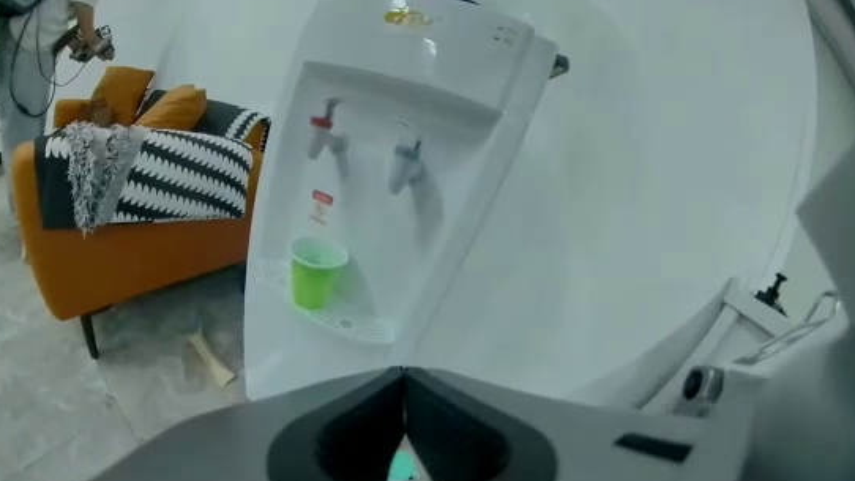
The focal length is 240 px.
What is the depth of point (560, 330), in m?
0.519
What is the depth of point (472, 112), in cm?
21.3
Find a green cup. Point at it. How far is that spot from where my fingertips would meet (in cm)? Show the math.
Where the fingertips would meet: pixel (423, 361), depth ≈ 11.0 cm
Green cup: pixel (317, 276), depth ≈ 25.8 cm
Forward = object depth - fingertip depth = 25.8 - 11.0 = 14.8 cm
Right of the fingertips ≈ -10.8 cm
Down from the fingertips ≈ -2.6 cm
Distance = √(forward² + right² + down²) = √(14.8² + (-10.8)² + (-2.6)²) = 18.5 cm
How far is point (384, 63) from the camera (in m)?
0.207
